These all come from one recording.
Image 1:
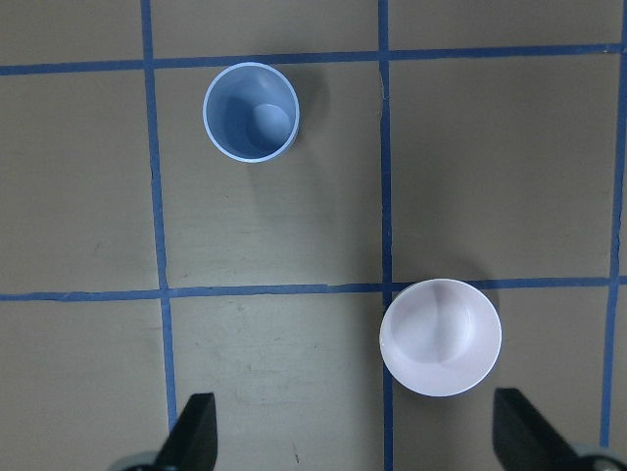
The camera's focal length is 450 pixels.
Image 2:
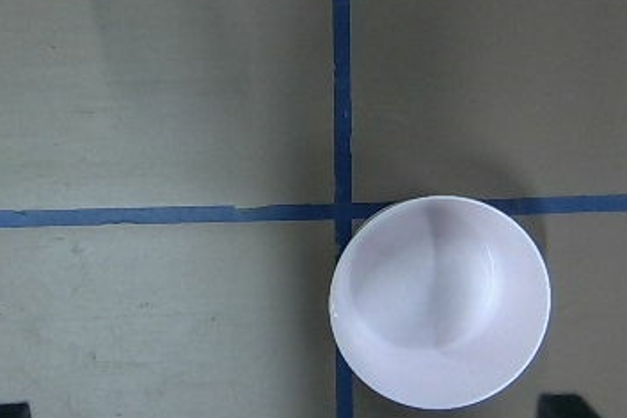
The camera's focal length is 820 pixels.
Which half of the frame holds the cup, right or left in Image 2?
Right
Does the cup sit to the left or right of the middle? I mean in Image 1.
Right
